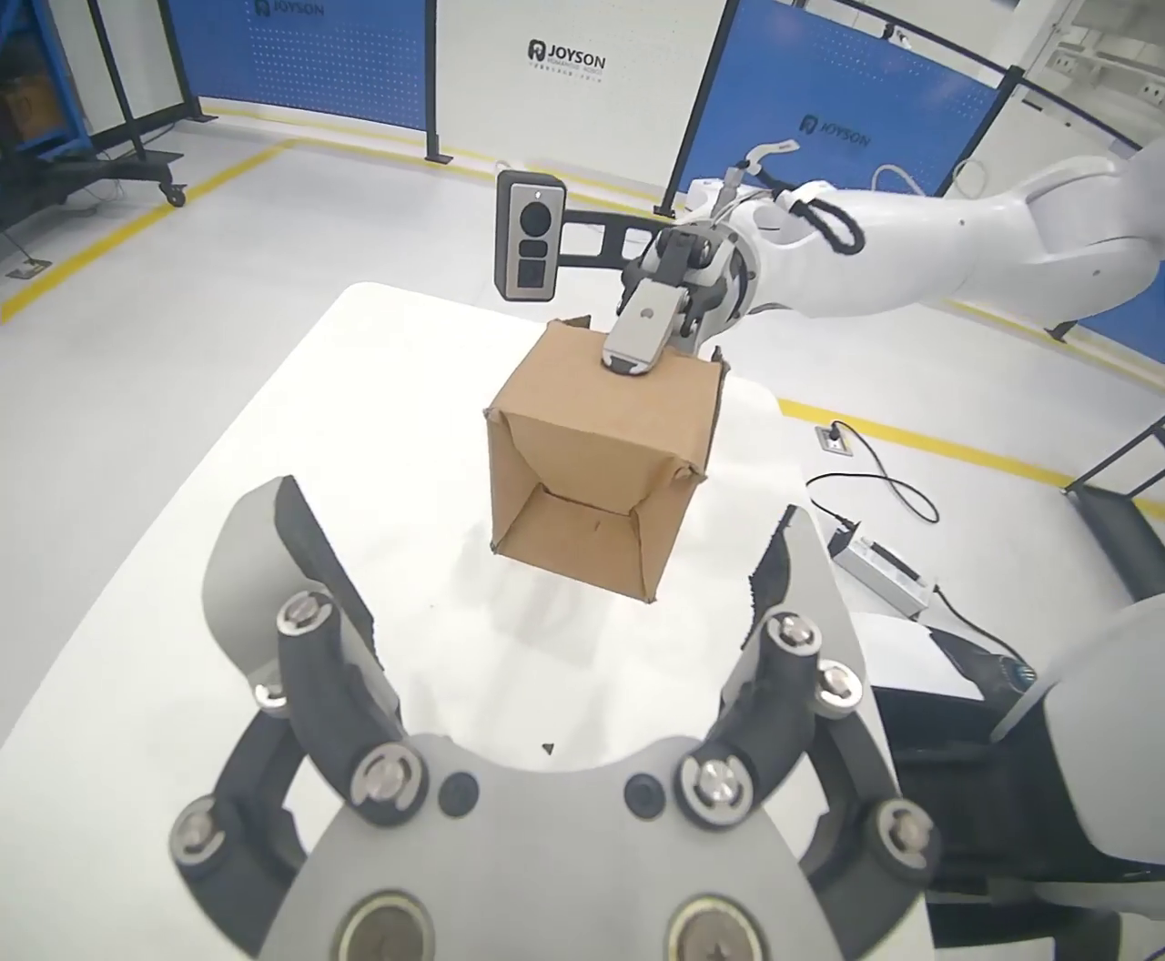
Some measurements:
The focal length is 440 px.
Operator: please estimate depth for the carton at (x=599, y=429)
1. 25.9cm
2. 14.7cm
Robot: 2. 14.7cm
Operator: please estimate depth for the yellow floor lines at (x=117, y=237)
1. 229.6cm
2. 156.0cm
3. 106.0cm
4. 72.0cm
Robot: 2. 156.0cm
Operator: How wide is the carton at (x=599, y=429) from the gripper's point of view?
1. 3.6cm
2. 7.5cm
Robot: 2. 7.5cm
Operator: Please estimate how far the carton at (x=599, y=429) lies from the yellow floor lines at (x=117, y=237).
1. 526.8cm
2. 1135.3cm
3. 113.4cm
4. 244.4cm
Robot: 4. 244.4cm
